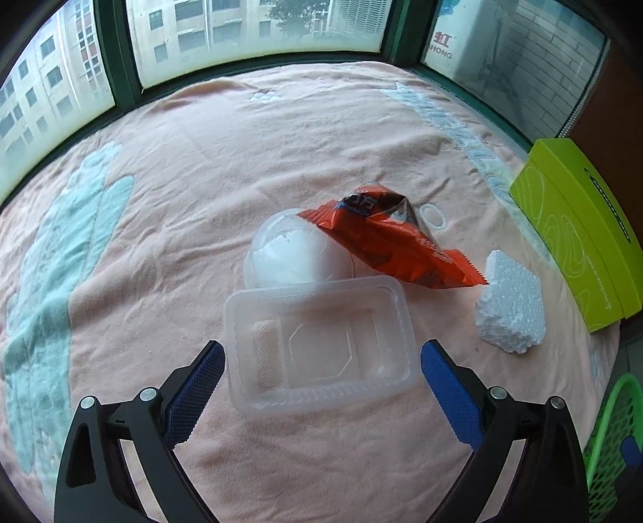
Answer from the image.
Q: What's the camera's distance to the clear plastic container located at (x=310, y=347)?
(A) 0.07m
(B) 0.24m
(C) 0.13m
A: C
